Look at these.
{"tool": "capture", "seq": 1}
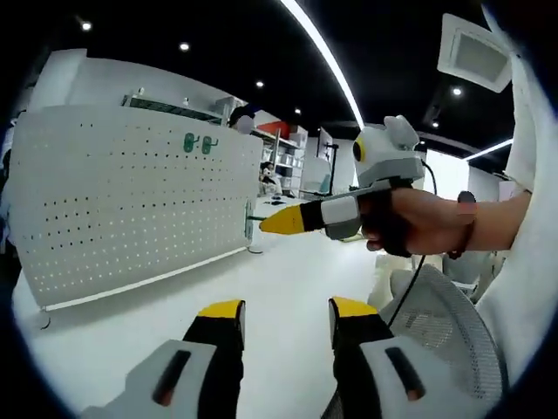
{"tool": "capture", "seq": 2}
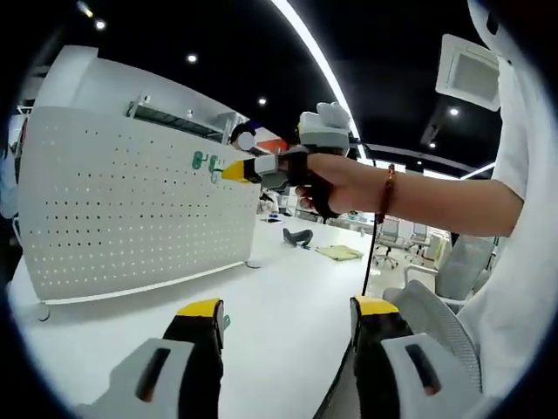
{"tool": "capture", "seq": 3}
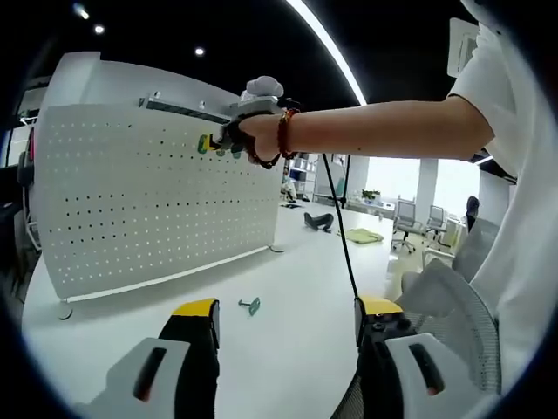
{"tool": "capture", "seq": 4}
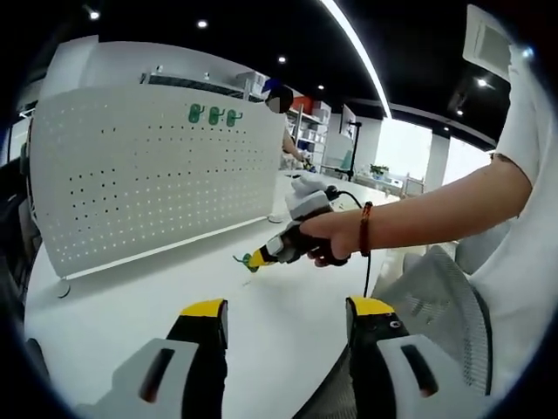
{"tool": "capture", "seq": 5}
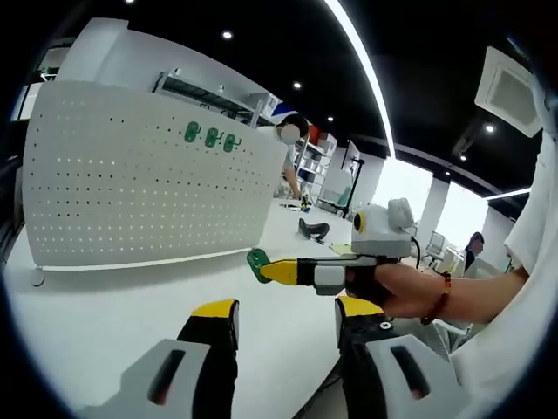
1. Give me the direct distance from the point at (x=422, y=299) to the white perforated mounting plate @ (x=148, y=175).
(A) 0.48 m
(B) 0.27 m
(A) 0.48 m
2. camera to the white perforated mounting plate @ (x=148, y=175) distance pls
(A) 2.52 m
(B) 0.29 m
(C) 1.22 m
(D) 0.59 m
(B) 0.29 m
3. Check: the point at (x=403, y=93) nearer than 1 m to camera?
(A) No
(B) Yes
(A) No
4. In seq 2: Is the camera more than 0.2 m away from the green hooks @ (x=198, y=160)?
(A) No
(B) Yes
(B) Yes
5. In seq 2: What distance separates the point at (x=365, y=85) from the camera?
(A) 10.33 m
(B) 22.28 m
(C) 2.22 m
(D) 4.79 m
(C) 2.22 m
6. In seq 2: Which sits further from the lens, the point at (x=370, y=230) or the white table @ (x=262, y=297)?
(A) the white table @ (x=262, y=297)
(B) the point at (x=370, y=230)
(B) the point at (x=370, y=230)
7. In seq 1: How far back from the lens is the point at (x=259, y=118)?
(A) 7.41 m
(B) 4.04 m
(B) 4.04 m
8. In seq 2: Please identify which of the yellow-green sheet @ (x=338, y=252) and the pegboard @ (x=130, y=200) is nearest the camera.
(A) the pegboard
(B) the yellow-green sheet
(A) the pegboard
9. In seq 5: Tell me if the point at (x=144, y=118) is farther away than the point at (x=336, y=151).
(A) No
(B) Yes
(A) No
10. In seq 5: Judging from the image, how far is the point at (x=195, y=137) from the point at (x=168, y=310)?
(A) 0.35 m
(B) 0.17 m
(A) 0.35 m
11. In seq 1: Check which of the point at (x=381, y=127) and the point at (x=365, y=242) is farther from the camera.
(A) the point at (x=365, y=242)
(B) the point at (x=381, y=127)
(B) the point at (x=381, y=127)
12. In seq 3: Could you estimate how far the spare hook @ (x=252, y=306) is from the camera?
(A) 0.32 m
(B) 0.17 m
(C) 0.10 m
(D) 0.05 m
(A) 0.32 m
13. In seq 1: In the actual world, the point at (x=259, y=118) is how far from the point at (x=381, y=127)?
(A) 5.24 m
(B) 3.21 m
(B) 3.21 m
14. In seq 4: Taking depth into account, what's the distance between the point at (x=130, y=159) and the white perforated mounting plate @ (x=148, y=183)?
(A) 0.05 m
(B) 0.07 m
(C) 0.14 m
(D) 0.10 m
(B) 0.07 m
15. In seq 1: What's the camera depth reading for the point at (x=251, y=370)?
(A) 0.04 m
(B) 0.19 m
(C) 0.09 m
(B) 0.19 m
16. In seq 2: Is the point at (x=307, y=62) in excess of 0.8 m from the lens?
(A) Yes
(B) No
(A) Yes
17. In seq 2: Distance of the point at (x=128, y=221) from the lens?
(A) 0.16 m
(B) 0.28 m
(B) 0.28 m
